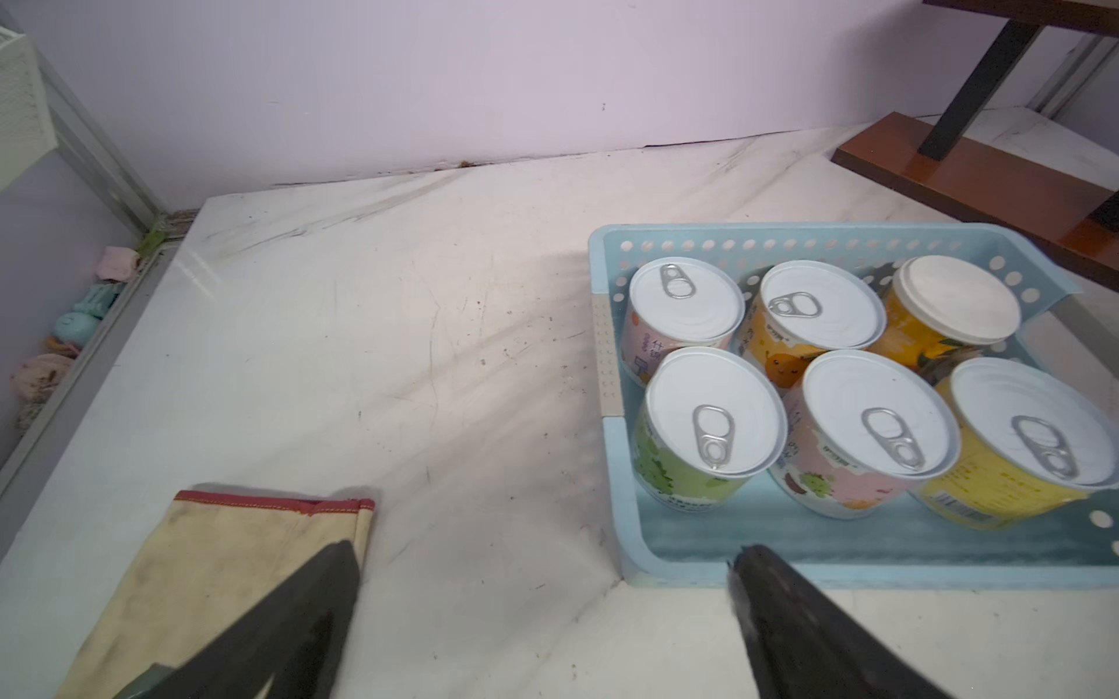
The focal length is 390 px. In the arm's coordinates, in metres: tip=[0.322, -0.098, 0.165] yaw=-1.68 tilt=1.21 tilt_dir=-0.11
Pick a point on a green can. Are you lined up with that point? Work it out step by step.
Green can: at (708, 433)
Going straight down, the gripper lands at: (556, 653)
Error right in the image ≈ 0.084 m
Error up in the image ≈ 0.082 m
Image right, in the arm's axes = (cos(yaw), sin(yaw)) = (cos(-1.68), sin(-1.68)) = (-0.109, -0.994)
Image up, in the arm's axes = (-sin(yaw), cos(yaw)) = (0.994, -0.109)
Move = error right * image right + error up * image up = 0.084 * (-0.109, -0.994) + 0.082 * (0.994, -0.109) = (0.072, -0.092) m
Target = tip + move = (0.322, -0.098) + (0.072, -0.092) = (0.394, -0.190) m
Length of the move = sqrt(0.072^2 + (-0.092)^2) = 0.117 m
Lined up (within 0.02 m)? 0.117 >= 0.02, so no
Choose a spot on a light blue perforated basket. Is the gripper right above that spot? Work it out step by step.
Light blue perforated basket: at (899, 547)
Going straight down, the gripper lands at: (556, 653)
Error right in the image ≈ 0.203 m
Error up in the image ≈ 0.045 m
Image right, in the arm's axes = (cos(yaw), sin(yaw)) = (cos(-1.68), sin(-1.68)) = (-0.109, -0.994)
Image up, in the arm's axes = (-sin(yaw), cos(yaw)) = (0.994, -0.109)
Move = error right * image right + error up * image up = 0.203 * (-0.109, -0.994) + 0.045 * (0.994, -0.109) = (0.023, -0.207) m
Target = tip + move = (0.322, -0.098) + (0.023, -0.207) = (0.345, -0.305) m
Length of the move = sqrt(0.023^2 + (-0.207)^2) = 0.208 m
Lined up (within 0.02 m)? 0.208 >= 0.02, so no
